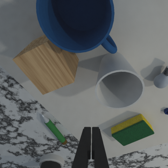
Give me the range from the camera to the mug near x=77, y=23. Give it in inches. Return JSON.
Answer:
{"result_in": 10.2}
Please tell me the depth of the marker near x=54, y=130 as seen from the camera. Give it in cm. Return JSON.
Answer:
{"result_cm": 42.2}
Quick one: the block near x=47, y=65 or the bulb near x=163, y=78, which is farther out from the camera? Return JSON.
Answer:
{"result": "bulb"}
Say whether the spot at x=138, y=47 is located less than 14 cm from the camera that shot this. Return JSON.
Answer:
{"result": false}
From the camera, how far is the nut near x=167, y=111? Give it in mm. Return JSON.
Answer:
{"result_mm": 361}
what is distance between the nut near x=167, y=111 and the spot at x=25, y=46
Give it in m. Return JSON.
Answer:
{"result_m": 0.371}
